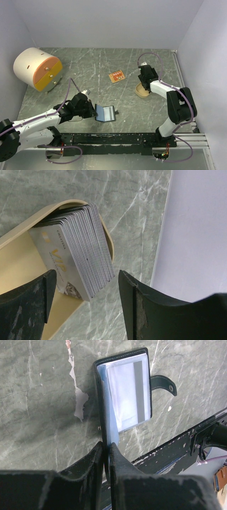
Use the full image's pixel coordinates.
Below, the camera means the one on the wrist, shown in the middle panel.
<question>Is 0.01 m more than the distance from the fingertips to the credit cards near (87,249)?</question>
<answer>no</answer>
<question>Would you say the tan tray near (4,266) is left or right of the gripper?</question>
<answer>left</answer>
